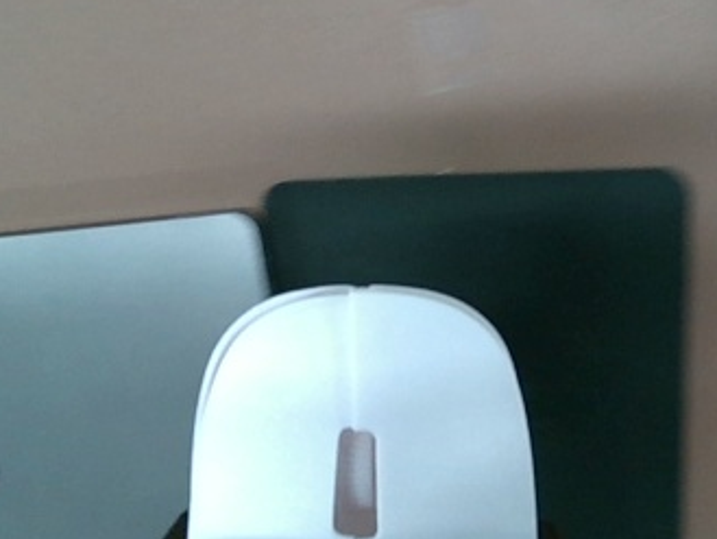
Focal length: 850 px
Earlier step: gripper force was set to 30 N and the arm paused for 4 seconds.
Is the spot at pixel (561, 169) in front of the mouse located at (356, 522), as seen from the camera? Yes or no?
No.
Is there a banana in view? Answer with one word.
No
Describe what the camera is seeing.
A white computer mouse is close to the camera at the bottom of the view. Behind it are a flat dark rectangular pad and a silver-grey flat object with a rounded corner. They rest on a plain light brown surface.
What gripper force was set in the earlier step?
30 N
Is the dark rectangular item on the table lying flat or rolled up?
Lying flat
